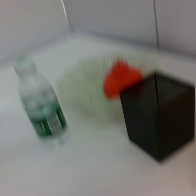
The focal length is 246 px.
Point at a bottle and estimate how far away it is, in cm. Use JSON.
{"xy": [43, 106], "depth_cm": 39.3}
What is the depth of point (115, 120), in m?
0.475
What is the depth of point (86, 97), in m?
0.546
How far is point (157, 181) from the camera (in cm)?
34.4
